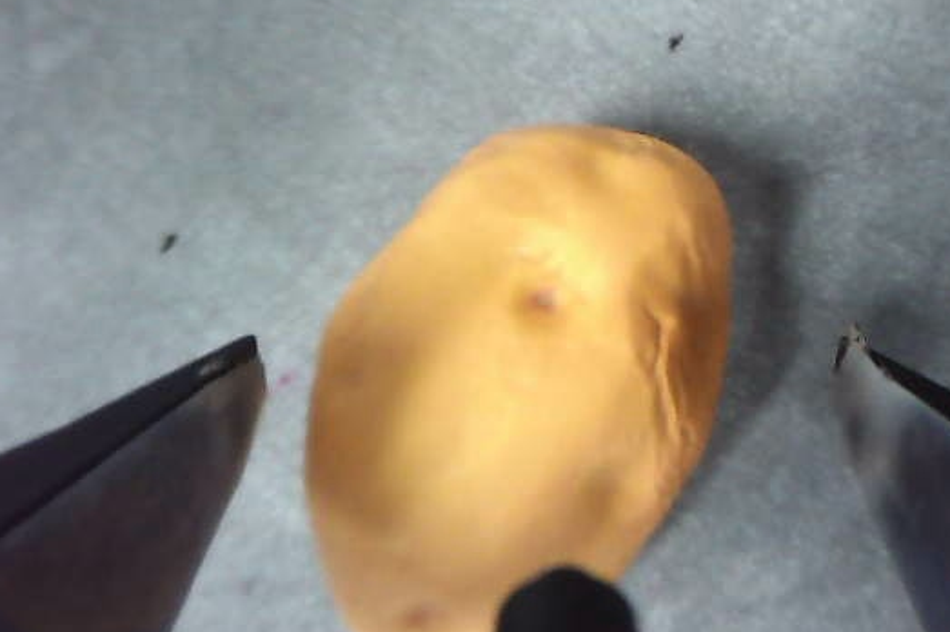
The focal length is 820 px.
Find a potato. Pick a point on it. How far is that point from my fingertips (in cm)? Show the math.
Where the fingertips would meet: at (551, 358), depth ≈ 13.4 cm
Potato: at (514, 395), depth ≈ 11.1 cm
Ahead = object depth − fingertip depth = 11.1 − 13.4 = -2.3 cm
Right of the fingertips ≈ -0.5 cm
Down from the fingertips ≈ 0.0 cm
Distance = √(ahead² + right² + down²) = √((-2.3)² + (-0.5)² + 0.0²) = 2.4 cm
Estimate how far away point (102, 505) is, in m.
0.089
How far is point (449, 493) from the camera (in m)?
0.110
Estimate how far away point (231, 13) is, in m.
0.197
